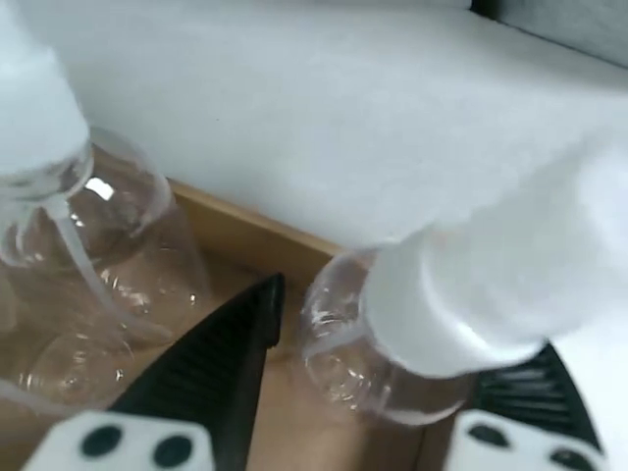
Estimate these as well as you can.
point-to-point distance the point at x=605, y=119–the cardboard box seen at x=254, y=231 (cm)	21.3
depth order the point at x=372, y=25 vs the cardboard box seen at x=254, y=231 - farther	point at x=372, y=25
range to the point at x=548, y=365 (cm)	9.4
